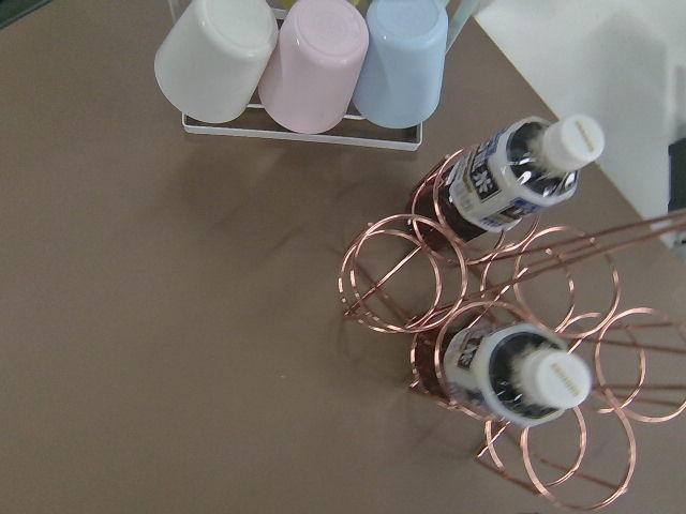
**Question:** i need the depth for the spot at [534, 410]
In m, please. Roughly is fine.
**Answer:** About 0.31 metres.

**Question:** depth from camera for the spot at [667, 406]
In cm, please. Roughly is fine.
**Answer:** About 41 centimetres.

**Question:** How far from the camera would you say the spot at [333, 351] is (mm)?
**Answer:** About 407 millimetres.

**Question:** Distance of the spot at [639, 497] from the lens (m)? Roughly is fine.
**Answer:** About 0.40 metres.

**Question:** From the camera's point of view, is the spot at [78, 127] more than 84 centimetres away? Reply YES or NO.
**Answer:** NO.

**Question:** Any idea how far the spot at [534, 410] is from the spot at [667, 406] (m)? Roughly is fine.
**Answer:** About 0.19 metres.

